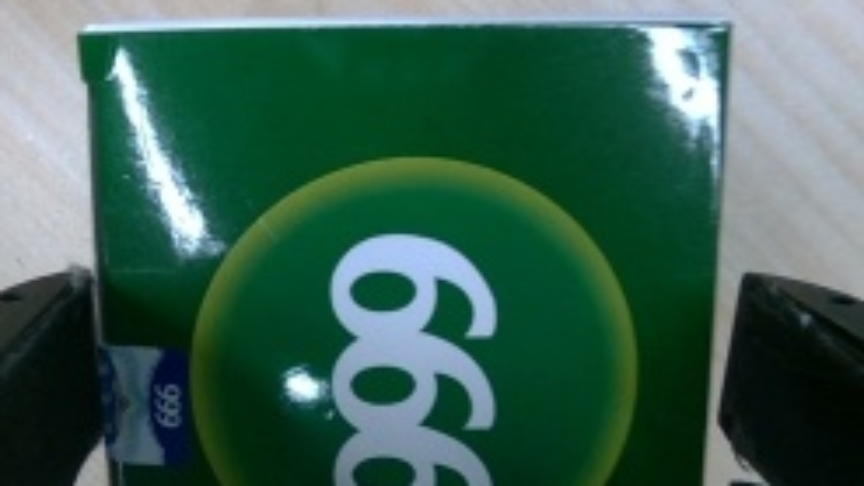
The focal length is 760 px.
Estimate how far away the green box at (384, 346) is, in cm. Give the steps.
Real size ≈ 6.3 cm
Endpoints: (112, 349), (707, 344)
Apparent size = sqrt((707 - 112)^2 + (349 - 344)^2) = 595 px
Depth = focal length * real size / apparent size = 760 * 6.3 / 595 = 8.0 cm
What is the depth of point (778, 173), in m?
0.16
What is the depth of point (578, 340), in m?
0.08
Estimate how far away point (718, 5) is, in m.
0.16
